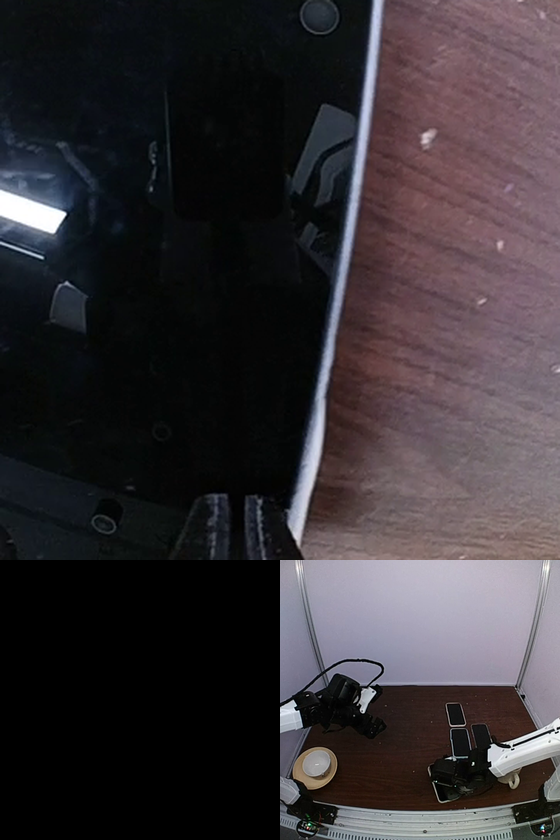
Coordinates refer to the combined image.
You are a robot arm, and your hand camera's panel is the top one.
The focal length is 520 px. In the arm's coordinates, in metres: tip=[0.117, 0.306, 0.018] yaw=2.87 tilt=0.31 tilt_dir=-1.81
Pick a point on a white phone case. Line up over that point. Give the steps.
White phone case: pixel (341, 283)
Going straight down, the gripper lands at: (238, 524)
Gap right in the picture ≈ 0.019 m
Gap up in the picture ≈ 0.048 m
Picture right, in the arm's axes = (cos(yaw), sin(yaw)) = (cos(2.87), sin(2.87)) = (-0.963, 0.268)
Picture up, in the arm's axes = (-sin(yaw), cos(yaw)) = (-0.268, -0.963)
Move = gap right × picture right + gap up × picture up = 0.019 × (-0.963, 0.268) + 0.048 × (-0.268, -0.963) = (-0.031, -0.041) m
Goal = tip + move = (0.117, 0.306) + (-0.031, -0.041) = (0.086, 0.265) m
Distance to move = √((-0.031)² + (-0.041)²) = 0.051 m
Lined up to begin with (within 0.02 m)? 0.051 ≥ 0.02, so no
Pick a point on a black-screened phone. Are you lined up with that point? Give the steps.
Black-screened phone: pixel (147, 219)
Going straight down, the gripper lands at: (238, 524)
Gap right in the picture ≈ -0.014 m
Gap up in the picture ≈ 0.059 m
Picture right, in the arm's axes = (cos(yaw), sin(yaw)) = (cos(2.87), sin(2.87)) = (-0.963, 0.268)
Picture up, in the arm's axes = (-sin(yaw), cos(yaw)) = (-0.268, -0.963)
Move = gap right × picture right + gap up × picture up = -0.014 × (-0.963, 0.268) + 0.059 × (-0.268, -0.963) = (-0.002, -0.061) m
Goal = tip + move = (0.117, 0.306) + (-0.002, -0.061) = (0.115, 0.245) m
Distance to move = √((-0.002)² + (-0.061)²) = 0.061 m
Lined up (within 0.02 m)? 0.061 ≥ 0.02, so no
